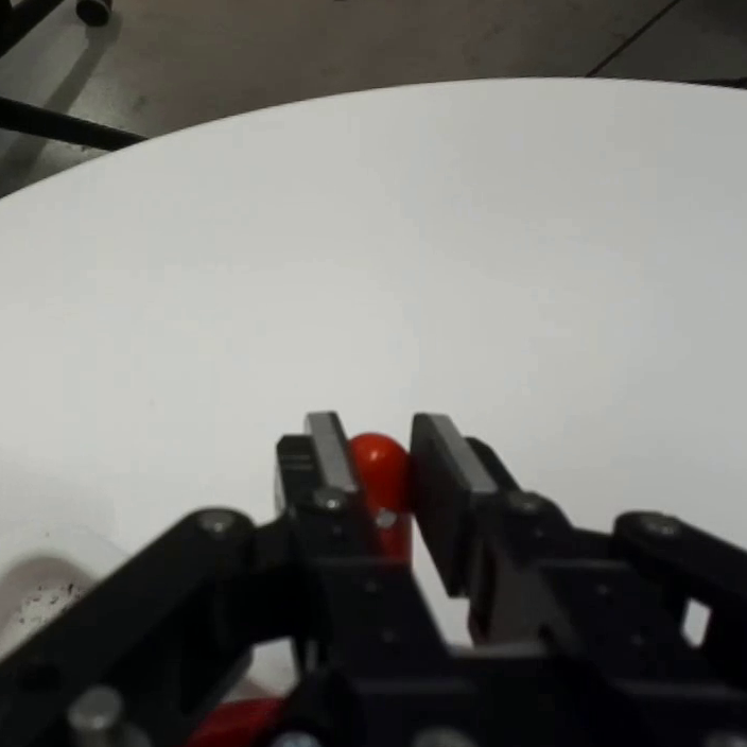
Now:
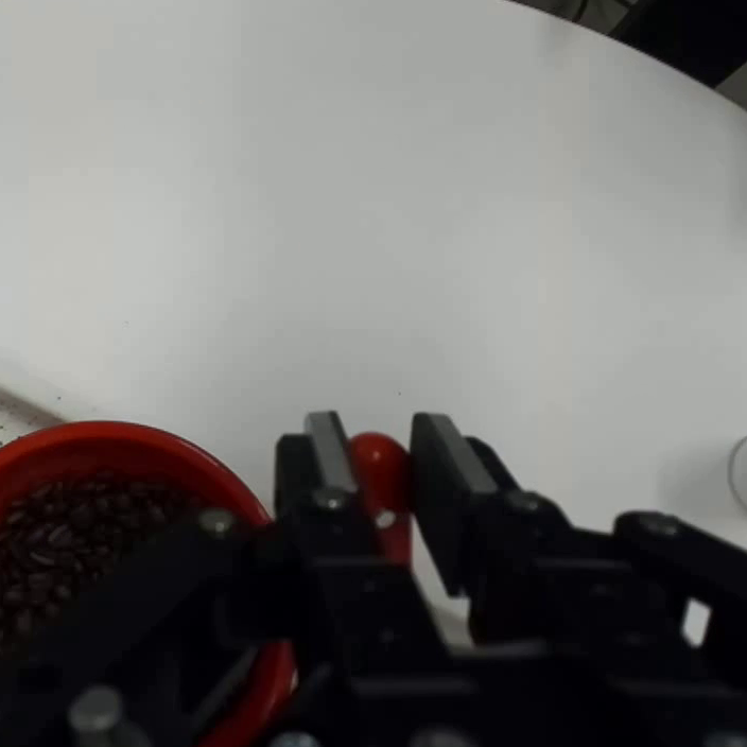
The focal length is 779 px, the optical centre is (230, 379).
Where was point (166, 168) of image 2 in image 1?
[385, 324]
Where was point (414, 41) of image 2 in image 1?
[721, 167]
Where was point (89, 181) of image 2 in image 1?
[285, 339]
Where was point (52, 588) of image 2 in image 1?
out of view
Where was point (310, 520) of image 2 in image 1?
on the gripper
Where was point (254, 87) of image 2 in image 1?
[501, 225]
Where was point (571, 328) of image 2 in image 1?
out of view
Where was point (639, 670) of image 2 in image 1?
on the gripper
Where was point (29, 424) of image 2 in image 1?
hidden
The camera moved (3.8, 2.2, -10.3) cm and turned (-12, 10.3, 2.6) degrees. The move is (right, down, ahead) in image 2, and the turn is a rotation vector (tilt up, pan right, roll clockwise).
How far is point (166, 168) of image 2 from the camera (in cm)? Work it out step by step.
Match in image 1: (385, 324)
Lens distortion: small
Corrected for the turn = (385, 324) rotated by (12, -10.3, -2.6) degrees = (239, 153)
Disparity in x = 239 - 166 = 73 px
Pixels from centre = 239 - 230 = 9 px
Depth = (focal length * move right - pixels from centre * move ahead) / disparity = (779 * 3.8 - 9 * (-10.3)) / 73 = (2960.2 - (-92.7)) / 73 = 3052.9 / 73 = 41.8 cm
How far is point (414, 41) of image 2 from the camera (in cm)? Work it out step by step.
Match in image 1: (721, 167)
Lens distortion: small
Corrected for the turn = (721, 167) rotated by (12, -10.3, -2.6) degrees = (561, -12)
Disparity in x = 561 - 414 = 147 px
Pixels from centre = 561 - 230 = 331 px
Depth = (focal length * move right - pixels from centre * move ahead) / disparity = (779 * 3.8 - 331 * (-10.3)) / 147 = (2960.2 - (-3409.3)) / 147 = 6369.5 / 147 = 43.3 cm
